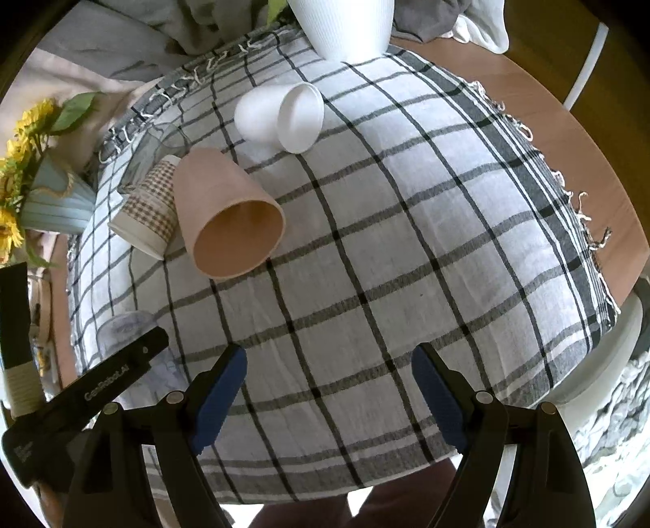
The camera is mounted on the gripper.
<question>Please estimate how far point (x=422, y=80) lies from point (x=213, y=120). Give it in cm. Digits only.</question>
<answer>27.6</answer>
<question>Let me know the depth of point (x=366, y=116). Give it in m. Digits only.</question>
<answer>0.216</answer>
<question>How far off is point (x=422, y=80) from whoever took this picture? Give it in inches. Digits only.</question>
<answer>8.4</answer>
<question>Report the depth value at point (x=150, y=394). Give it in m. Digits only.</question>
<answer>0.202</answer>
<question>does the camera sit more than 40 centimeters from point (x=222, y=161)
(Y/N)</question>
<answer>N</answer>
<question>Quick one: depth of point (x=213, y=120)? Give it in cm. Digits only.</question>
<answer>26.5</answer>
